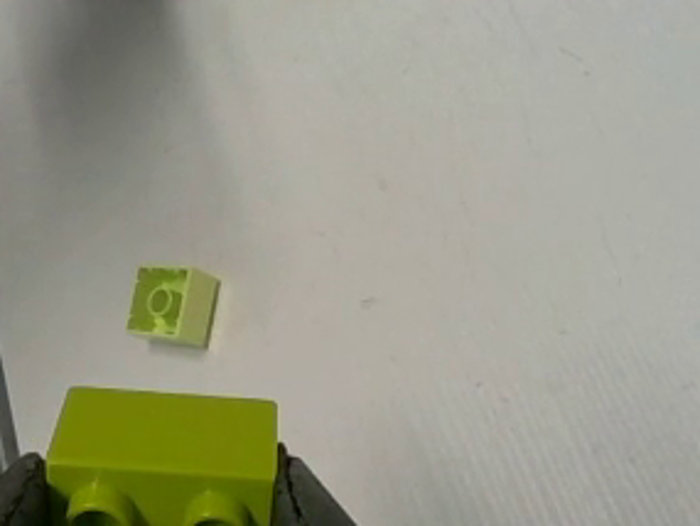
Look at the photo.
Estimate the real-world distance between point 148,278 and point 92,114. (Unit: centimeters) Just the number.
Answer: 12.5
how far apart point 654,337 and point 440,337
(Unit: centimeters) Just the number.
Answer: 7.5
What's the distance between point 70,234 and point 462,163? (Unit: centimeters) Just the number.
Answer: 21.4
